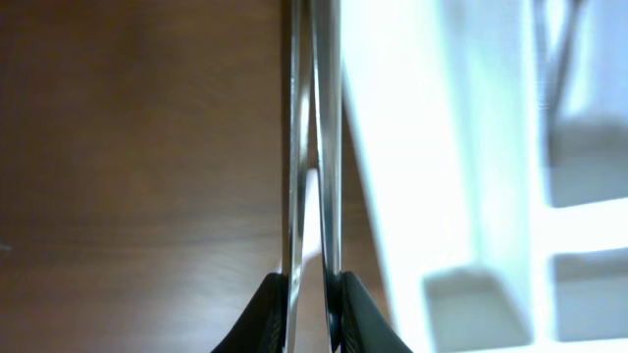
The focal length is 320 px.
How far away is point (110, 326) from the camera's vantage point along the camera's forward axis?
0.339 meters

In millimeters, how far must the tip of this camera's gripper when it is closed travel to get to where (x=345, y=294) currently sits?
18

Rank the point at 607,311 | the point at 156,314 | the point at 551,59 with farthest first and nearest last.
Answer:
1. the point at 156,314
2. the point at 607,311
3. the point at 551,59

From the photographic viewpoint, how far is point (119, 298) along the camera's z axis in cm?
32.3

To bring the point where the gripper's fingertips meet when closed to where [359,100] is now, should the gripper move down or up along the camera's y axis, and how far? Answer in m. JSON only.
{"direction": "up", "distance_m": 0.087}

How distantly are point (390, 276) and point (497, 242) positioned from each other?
8.8 cm

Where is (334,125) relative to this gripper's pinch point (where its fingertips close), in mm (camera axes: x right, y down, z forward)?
(15, -71, 135)

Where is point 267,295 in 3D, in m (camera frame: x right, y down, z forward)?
(-0.012, 0.029, 0.077)

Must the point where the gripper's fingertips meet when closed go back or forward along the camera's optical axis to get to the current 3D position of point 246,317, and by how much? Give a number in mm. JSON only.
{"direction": "back", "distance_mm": 28}

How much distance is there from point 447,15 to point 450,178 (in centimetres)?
11.0

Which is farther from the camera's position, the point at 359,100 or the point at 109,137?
the point at 109,137

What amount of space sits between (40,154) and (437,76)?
1.100 ft

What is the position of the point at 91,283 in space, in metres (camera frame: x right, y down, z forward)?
(-0.228, 0.109, 0.322)

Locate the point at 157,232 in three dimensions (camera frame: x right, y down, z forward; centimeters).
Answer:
(-14.4, 5.1, 29.0)

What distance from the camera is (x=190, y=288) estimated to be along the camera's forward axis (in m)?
0.306

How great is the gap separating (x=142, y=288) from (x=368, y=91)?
0.285m

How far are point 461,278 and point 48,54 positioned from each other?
37.5 cm

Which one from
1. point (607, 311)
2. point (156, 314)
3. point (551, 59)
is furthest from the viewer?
point (156, 314)

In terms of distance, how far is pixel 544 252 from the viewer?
24.0 centimetres

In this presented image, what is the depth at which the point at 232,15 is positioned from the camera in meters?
0.221

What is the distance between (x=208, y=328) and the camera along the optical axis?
1.050 ft

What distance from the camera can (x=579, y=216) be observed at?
228mm

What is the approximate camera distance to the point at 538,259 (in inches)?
9.51

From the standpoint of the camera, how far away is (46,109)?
264mm

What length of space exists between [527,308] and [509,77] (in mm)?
183

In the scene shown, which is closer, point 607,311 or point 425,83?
point 425,83

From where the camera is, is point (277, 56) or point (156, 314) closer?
point (277, 56)
